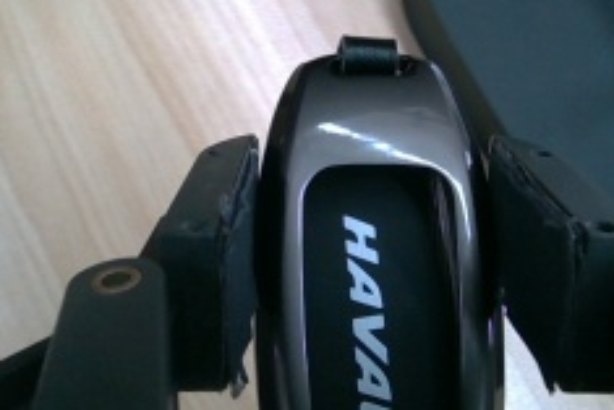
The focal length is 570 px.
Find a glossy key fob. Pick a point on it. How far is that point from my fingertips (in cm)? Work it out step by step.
Where the fingertips would meet: pixel (370, 181), depth ≈ 11.2 cm
Glossy key fob: pixel (377, 314), depth ≈ 8.4 cm
Ahead = object depth − fingertip depth = 8.4 − 11.2 = -2.8 cm
Right of the fingertips ≈ -0.1 cm
Down from the fingertips ≈ 1.8 cm
Straight-line distance = √(ahead² + right² + down²) = √((-2.8)² + (-0.1)² + 1.8²) = 3.3 cm
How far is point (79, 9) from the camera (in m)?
0.236
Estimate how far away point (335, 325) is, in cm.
8.4
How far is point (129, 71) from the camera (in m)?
0.234
